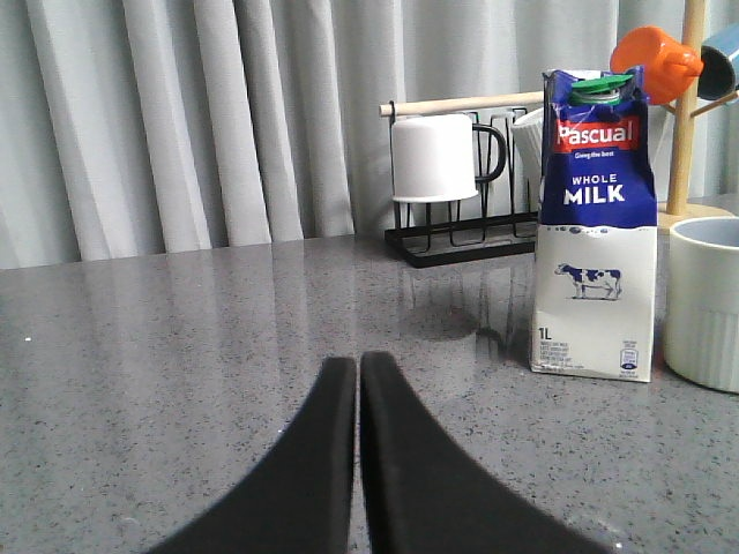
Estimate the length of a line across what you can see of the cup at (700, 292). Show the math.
Actual span ≈ 11.5 cm
Edge pixels: (700, 218), (700, 384)
Span in pixels = 384 - 218 = 166 px
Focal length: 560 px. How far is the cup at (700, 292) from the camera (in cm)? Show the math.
Depth = focal length · actual span / span in pixels = 560 · 11.5 / 166 = 38.8 cm
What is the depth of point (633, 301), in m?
0.366
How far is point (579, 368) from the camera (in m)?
0.390
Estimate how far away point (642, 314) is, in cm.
36.7
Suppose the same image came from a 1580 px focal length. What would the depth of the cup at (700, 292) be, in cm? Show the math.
Depth = focal length · actual span / span in pixels = 1580 · 11.5 / 166 = 109.5 cm
